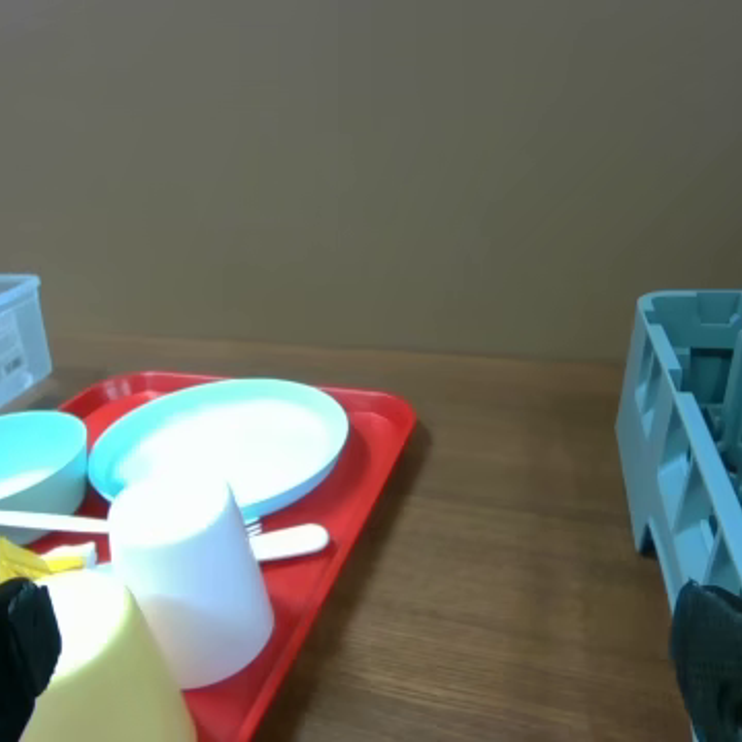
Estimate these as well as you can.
Q: Pulling the yellow cup at x=112, y=699 toward the side edge of the photo it's closest to: left or right?
A. right
B. left
A: B
Q: Is less or more of the red tray at x=227, y=707 found on the photo's right half than on its left half?
A. less
B. more
A: A
